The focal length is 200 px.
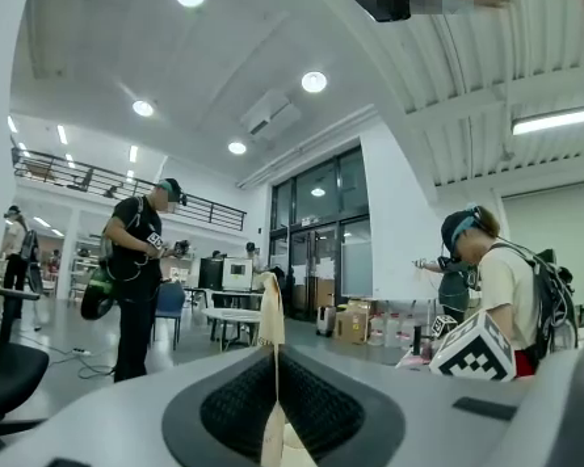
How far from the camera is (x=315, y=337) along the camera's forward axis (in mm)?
3155

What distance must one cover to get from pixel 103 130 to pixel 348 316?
7717mm

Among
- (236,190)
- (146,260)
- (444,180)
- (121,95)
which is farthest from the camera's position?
(236,190)

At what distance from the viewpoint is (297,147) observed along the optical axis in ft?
17.207

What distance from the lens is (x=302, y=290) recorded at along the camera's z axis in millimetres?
5021

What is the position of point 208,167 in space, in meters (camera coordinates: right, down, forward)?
(-2.767, -2.265, 6.109)

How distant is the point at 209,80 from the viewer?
401.5 cm

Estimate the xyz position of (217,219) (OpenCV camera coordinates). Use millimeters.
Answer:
(-2467, -480, 6241)

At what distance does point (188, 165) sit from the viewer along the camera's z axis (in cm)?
594.9

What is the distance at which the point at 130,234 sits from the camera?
1055 millimetres

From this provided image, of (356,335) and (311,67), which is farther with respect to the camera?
(311,67)

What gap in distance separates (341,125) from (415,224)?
285.1 centimetres

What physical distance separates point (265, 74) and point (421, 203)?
4.369 m

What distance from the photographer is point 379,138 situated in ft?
13.233

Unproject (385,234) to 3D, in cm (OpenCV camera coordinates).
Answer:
(175.2, -0.2, 358.6)

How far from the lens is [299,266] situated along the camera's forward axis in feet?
17.288

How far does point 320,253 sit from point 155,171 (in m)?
6.051

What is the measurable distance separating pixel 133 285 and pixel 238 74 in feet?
16.854

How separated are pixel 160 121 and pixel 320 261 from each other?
6225 mm

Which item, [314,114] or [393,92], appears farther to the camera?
[314,114]

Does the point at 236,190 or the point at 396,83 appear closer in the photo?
the point at 396,83

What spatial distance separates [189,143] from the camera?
5.624 m

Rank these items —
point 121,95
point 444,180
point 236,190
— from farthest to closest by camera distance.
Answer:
point 236,190
point 121,95
point 444,180
